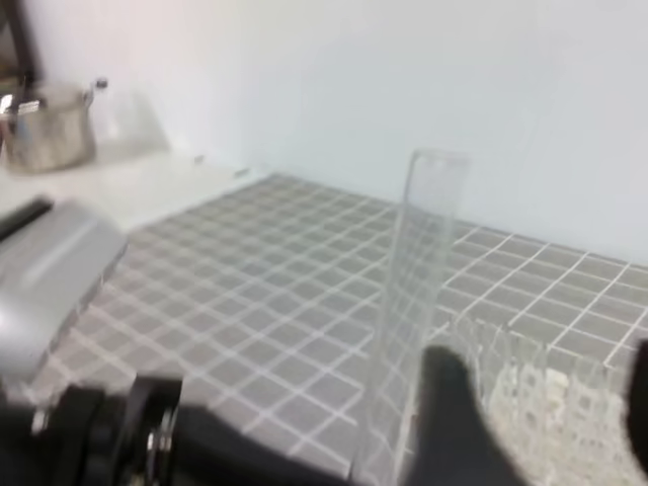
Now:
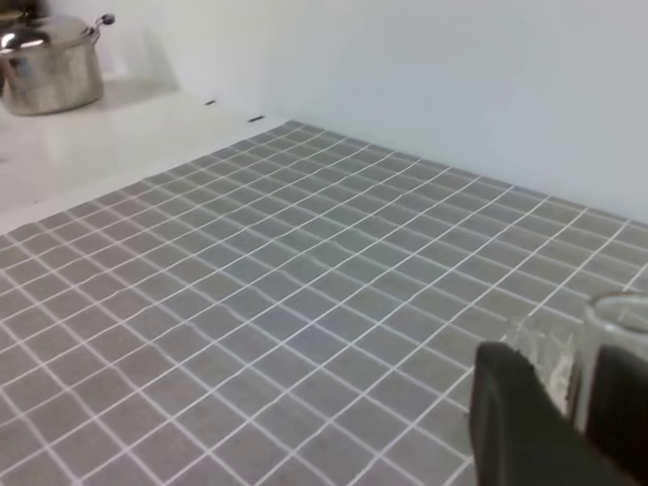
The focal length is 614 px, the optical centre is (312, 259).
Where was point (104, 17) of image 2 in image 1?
[98, 81]
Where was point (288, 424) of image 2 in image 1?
[265, 440]
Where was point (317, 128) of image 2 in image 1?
[298, 179]
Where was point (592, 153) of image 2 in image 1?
[550, 192]
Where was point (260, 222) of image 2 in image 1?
[243, 262]
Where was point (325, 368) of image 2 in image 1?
[302, 389]
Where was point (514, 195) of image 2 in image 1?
[482, 234]
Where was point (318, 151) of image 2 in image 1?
[299, 200]
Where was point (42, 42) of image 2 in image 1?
[38, 103]
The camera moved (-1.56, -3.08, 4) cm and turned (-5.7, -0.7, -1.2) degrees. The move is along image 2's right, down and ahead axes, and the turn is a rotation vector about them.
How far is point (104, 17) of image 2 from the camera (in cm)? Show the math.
Same point in image 1: (98, 81)
Lens distortion: small
With the camera's turn undone = (98, 81) rotated by (5.7, 0.7, 1.2) degrees = (104, 9)
Disparity in y = 9 − 17 = -8 px, too small to triangulate
Estimated depth ≈ 125.2 cm
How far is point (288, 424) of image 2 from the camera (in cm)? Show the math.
Same point in image 1: (265, 440)
Lens distortion: small
With the camera's turn undone = (265, 440) rotated by (5.7, 0.7, 1.2) degrees = (271, 374)
Disparity in y = 374 − 424 = -50 px
Pixels from centre = 374 − 259 = 115 px
Depth = (focal length × move down − pixels from centre × move ahead) ÷ disparity = (614 × (-3.08) − 115 × 4) ÷ (-50) = (-1891.12 − 460) ÷ (-50) = -2351.12 ÷ (-50) = 47.0 cm
